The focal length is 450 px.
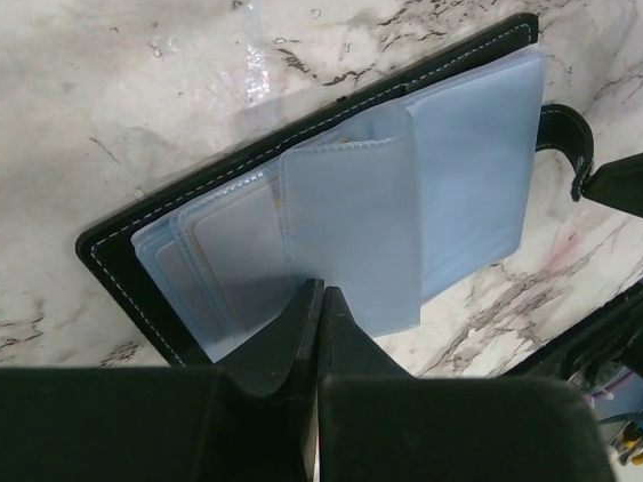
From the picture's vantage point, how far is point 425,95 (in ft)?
0.44

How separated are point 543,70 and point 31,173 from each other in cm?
14.9

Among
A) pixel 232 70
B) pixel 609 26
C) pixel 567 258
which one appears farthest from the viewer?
pixel 567 258

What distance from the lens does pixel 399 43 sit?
131 millimetres

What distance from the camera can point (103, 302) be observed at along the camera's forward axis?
0.13 m

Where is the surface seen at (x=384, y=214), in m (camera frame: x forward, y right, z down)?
(0.147, 0.021, -0.009)

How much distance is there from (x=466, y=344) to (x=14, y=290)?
8.71 inches

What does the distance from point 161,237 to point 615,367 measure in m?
0.46

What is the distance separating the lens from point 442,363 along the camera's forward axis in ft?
0.83

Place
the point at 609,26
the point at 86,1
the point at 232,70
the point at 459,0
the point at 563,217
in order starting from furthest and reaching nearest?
the point at 563,217 > the point at 609,26 > the point at 459,0 > the point at 232,70 > the point at 86,1

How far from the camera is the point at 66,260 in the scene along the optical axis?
0.12m

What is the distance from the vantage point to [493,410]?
0.03 m

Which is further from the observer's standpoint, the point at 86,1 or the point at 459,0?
the point at 459,0

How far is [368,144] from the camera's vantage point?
0.13 metres

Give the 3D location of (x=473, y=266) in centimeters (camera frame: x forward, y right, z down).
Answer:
(19.4, 6.7, 1.1)

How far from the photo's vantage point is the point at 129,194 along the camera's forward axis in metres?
0.11

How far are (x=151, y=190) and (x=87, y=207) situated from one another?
0.01 meters

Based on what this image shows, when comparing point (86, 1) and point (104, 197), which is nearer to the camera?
point (86, 1)

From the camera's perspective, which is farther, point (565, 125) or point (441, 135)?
point (565, 125)

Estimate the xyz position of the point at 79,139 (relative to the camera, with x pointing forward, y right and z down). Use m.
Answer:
(0.102, -0.055, -0.023)

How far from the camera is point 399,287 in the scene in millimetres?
169

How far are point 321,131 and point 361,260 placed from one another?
0.154ft
